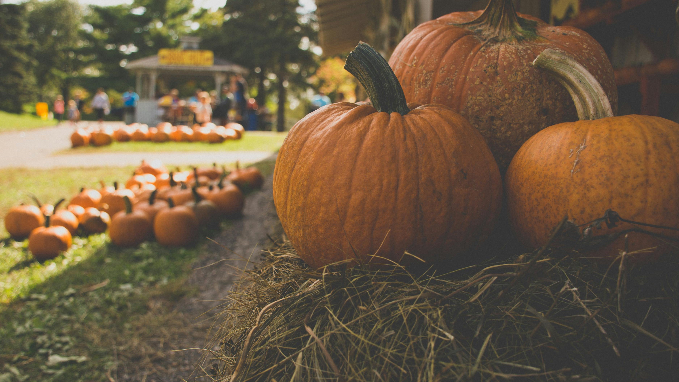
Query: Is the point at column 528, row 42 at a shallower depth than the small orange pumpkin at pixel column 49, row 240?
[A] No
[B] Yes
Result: B
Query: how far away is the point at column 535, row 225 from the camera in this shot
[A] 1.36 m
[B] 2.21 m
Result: A
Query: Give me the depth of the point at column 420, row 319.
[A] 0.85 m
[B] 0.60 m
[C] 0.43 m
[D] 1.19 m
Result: D
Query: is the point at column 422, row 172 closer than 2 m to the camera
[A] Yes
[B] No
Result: A
